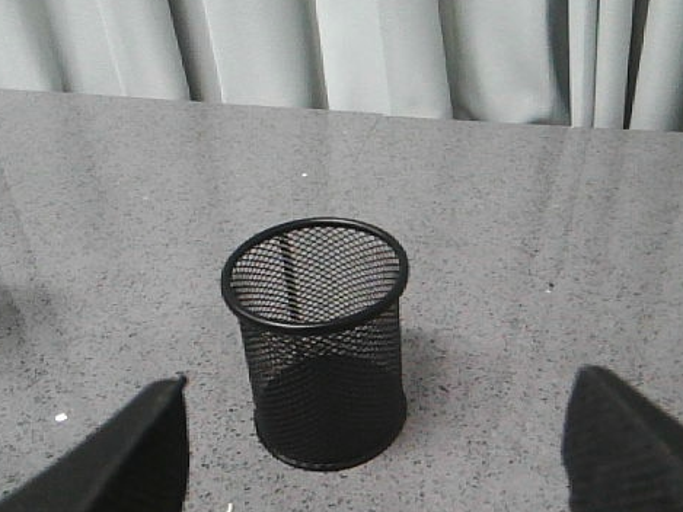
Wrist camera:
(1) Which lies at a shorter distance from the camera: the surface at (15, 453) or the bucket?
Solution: The bucket is closer to the camera.
